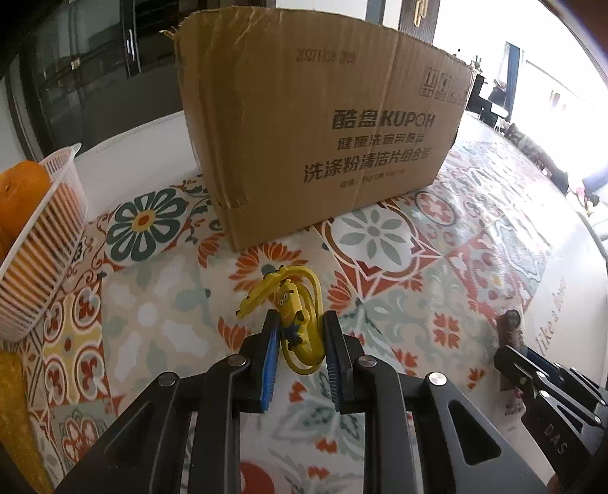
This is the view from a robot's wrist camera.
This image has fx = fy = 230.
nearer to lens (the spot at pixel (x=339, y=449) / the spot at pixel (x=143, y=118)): the spot at pixel (x=339, y=449)
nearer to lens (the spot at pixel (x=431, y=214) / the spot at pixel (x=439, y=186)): the spot at pixel (x=431, y=214)
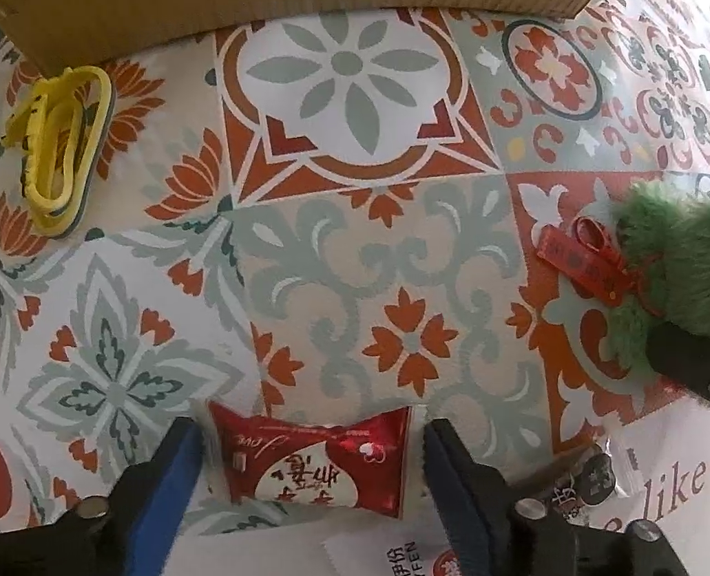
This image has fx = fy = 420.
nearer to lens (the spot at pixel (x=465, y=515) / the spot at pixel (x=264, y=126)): the spot at pixel (x=465, y=515)
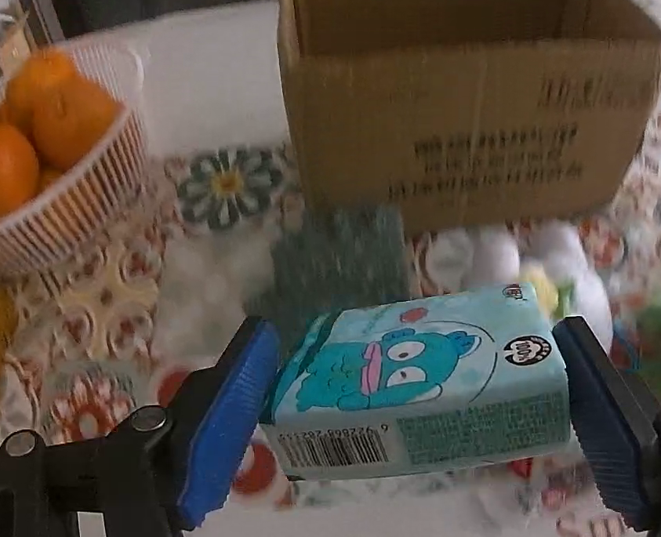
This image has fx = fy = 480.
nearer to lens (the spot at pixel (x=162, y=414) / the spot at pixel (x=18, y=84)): the spot at pixel (x=162, y=414)
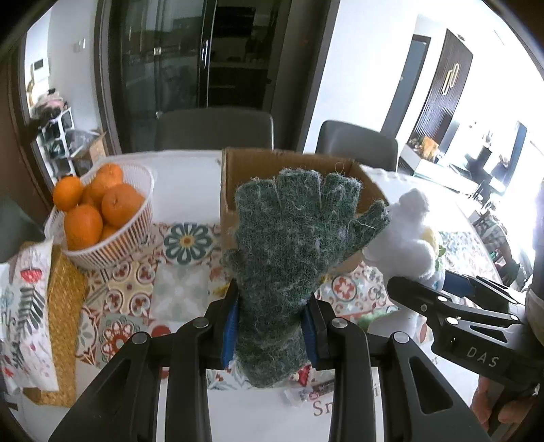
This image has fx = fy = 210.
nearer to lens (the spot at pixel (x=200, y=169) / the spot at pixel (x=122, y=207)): the spot at pixel (x=122, y=207)
